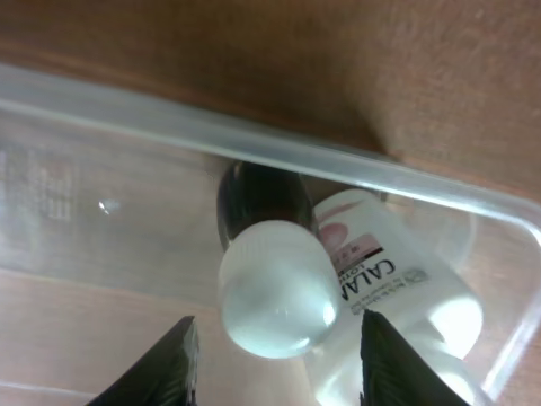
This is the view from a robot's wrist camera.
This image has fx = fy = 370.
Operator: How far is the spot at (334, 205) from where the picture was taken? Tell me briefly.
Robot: In camera coordinates, the spot at (334, 205) has a depth of 0.184 m.
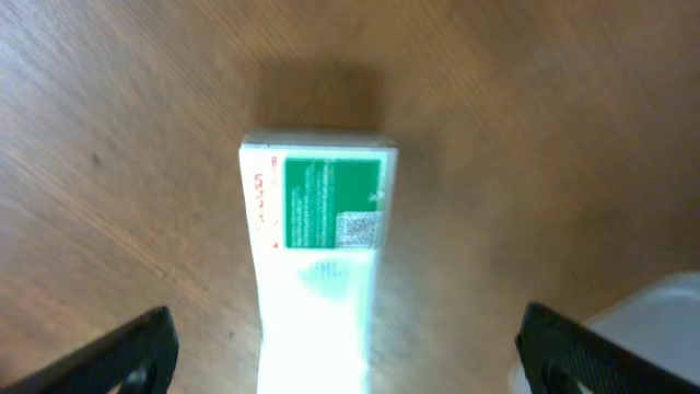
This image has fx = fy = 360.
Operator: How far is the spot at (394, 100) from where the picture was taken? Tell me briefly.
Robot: In camera coordinates, the spot at (394, 100) has a depth of 0.140 m.
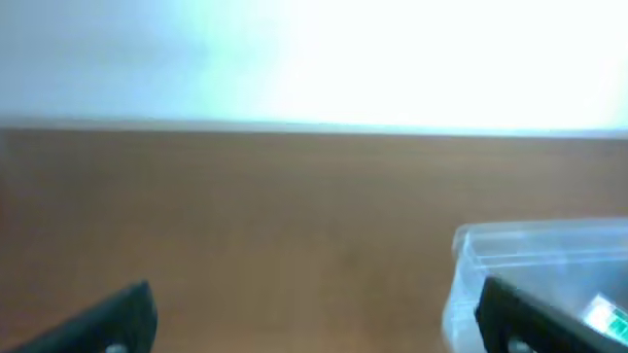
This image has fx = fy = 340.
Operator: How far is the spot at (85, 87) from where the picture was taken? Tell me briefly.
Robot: In camera coordinates, the spot at (85, 87) has a depth of 0.596 m.
